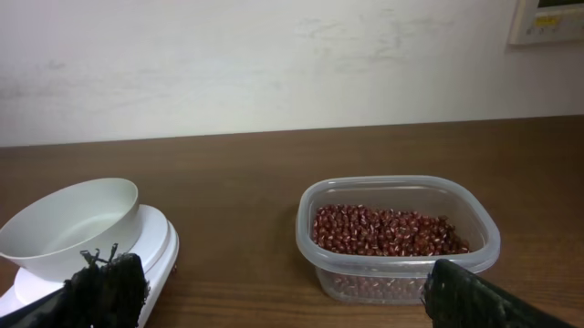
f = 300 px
Input: So which is further, the spot at x=135, y=107 or the spot at x=553, y=309?
A. the spot at x=135, y=107
B. the spot at x=553, y=309
Output: A. the spot at x=135, y=107
Input: If you stretched a string from the spot at x=528, y=196 straight to the spot at x=197, y=19, how long would it be?
A. 10 inches
B. 16 inches
C. 23 inches
D. 35 inches
Output: C. 23 inches
Input: Please report the distance between the lens and the spot at x=91, y=105.
A. 53 inches
B. 25 inches
Output: B. 25 inches
Input: closer to camera: the spot at x=197, y=19 or the spot at x=528, y=196?
A. the spot at x=528, y=196
B. the spot at x=197, y=19
Output: A. the spot at x=528, y=196
Input: How far is the spot at x=135, y=107 to the spot at x=91, y=105?
A. 2 inches
B. 3 inches
C. 1 inch
D. 4 inches
Output: D. 4 inches
Input: What's the camera depth reading for the spot at x=175, y=158?
A. 40 inches
B. 22 inches
C. 71 inches
Output: B. 22 inches
Input: Tell me how far it is between the spot at x=553, y=309 and the spot at x=206, y=231.
A. 6 inches
B. 14 inches
C. 21 inches
D. 9 inches
Output: B. 14 inches
